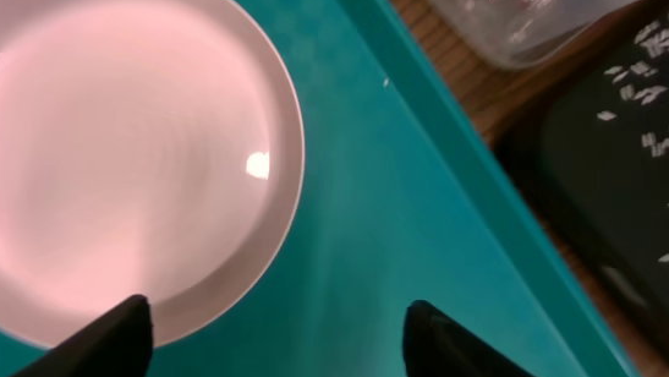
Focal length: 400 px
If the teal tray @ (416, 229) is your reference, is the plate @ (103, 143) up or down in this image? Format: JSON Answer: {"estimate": "up"}
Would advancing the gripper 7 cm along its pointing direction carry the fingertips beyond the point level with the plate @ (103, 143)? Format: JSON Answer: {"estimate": false}
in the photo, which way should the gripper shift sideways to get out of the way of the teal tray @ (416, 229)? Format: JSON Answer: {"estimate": "left"}
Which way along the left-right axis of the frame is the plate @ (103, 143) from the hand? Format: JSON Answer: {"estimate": "left"}
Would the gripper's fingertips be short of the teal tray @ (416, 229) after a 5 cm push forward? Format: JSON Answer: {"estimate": true}
